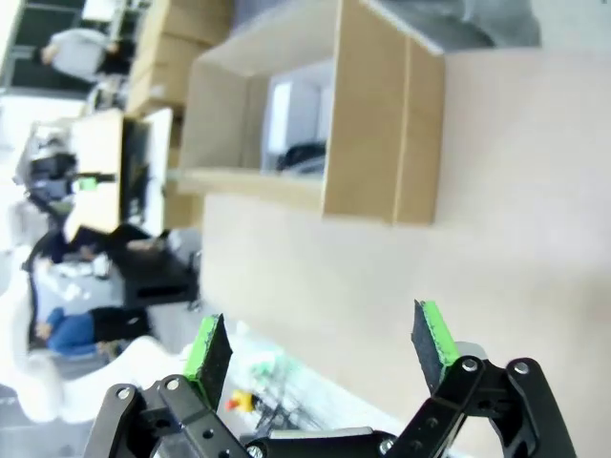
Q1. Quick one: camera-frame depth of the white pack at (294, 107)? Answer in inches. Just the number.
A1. 23.1

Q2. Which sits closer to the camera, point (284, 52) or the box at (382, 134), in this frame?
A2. box at (382, 134)

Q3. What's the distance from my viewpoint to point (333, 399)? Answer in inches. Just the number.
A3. 31.9

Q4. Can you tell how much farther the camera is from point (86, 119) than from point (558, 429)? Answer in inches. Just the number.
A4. 55.5

